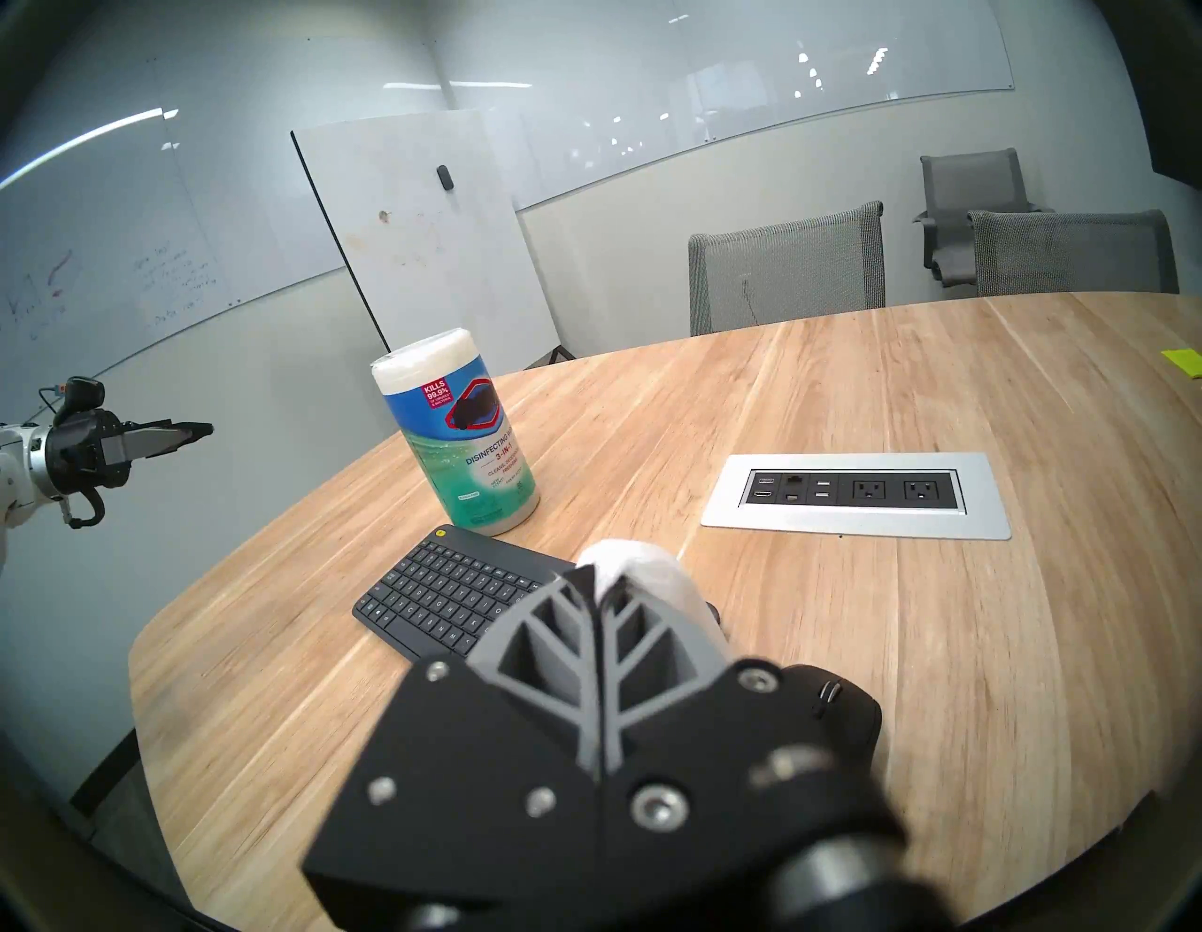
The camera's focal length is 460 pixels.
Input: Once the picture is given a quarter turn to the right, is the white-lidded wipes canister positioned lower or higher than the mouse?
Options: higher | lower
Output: higher
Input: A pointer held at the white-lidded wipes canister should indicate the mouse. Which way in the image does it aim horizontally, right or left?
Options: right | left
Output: right
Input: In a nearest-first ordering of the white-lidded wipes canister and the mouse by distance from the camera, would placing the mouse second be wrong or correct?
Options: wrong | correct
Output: wrong
